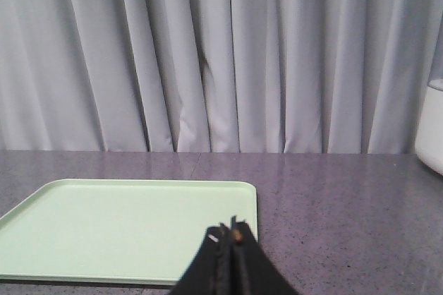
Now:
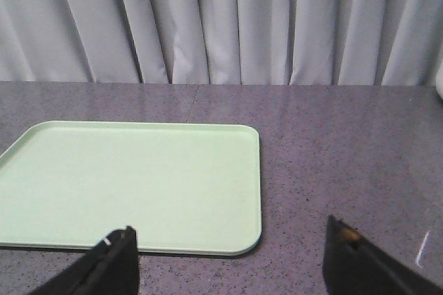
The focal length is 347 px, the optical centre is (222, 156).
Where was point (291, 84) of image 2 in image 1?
[285, 152]
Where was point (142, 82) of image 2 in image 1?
[150, 151]
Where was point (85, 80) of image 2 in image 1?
[98, 150]
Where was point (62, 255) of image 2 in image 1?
[68, 288]
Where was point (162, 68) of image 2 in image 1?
[168, 139]
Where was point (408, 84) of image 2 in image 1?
[392, 152]
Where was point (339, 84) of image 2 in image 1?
[329, 152]
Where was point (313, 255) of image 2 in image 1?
[308, 288]
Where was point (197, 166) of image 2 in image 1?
[199, 214]
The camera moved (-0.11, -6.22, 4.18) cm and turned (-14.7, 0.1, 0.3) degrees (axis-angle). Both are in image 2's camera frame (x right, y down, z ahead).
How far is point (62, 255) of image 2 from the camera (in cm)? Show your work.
In image 1: (68, 288)
Lens distortion: small
Corrected for the turn = (68, 288) rotated by (14.7, -0.1, -0.3) degrees = (77, 194)
Disparity in y = 194 - 255 = -61 px
Pixels from centre = 194 - 156 = 38 px
Depth = (focal length * move down - pixels from centre * move ahead) / disparity = (347 * (-6.22) - 38 * 4.18) / (-61) = (-2158.34 - 158.84) / (-61) = -2317.18 / (-61) = 38.0 cm
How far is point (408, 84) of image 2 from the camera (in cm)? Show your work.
In image 1: (392, 152)
Lens distortion: small
Corrected for the turn = (392, 152) rotated by (14.7, -0.1, -0.3) degrees = (397, 60)
Disparity in y = 60 - 84 = -24 px
Pixels from centre = 60 - 156 = -96 px
Depth = (focal length * move down - pixels from centre * move ahead) / disparity = (347 * (-6.22) - (-96) * 4.18) / (-24) = (-2158.34 - (-401.28)) / (-24) = -1757.06 / (-24) = 73.2 cm
